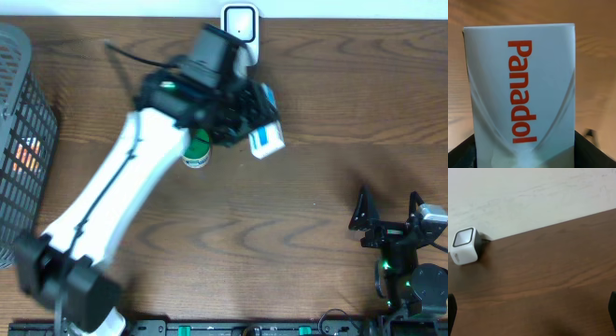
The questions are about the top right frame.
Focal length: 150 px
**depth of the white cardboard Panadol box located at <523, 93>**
about 6.8 centimetres

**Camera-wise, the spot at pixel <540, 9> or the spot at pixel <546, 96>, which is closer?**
the spot at pixel <546, 96>

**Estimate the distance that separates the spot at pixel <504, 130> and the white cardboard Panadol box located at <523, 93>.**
about 1.9 centimetres

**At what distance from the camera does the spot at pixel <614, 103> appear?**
about 79.9 centimetres

